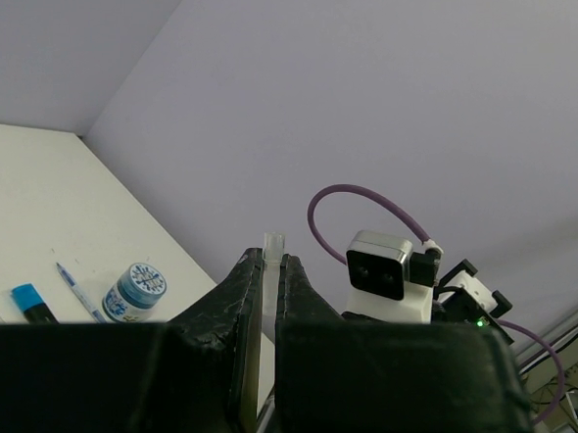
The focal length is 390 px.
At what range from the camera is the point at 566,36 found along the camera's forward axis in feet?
2.155

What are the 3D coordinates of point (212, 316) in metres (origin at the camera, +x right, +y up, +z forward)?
(-0.017, -0.022, 0.084)

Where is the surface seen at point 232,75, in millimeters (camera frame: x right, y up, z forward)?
(-119, 296, 810)

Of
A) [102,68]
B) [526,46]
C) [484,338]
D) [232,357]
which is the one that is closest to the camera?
[484,338]

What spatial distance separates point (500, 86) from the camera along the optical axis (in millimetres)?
690

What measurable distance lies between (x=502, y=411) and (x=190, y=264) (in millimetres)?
823

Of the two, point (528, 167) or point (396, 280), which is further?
point (528, 167)

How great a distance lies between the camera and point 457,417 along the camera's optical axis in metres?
0.029

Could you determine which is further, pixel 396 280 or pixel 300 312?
pixel 396 280

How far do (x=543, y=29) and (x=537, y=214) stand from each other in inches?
12.66

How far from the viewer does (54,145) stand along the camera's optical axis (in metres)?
0.778

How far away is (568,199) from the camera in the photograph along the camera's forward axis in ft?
2.237

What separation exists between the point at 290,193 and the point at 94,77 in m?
0.473

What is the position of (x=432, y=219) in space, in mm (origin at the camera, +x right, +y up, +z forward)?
(278, -7, 744)

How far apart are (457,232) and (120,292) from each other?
0.599 metres

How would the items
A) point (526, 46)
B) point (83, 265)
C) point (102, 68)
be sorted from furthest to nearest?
point (102, 68)
point (526, 46)
point (83, 265)

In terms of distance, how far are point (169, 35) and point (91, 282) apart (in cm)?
55.8

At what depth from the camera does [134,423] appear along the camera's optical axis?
0.032 metres

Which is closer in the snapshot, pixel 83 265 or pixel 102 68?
pixel 83 265

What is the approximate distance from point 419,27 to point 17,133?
2.560 ft

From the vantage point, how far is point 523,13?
66.9 centimetres

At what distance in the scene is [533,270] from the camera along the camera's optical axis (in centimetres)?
71.1

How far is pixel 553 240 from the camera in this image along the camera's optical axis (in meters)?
0.696
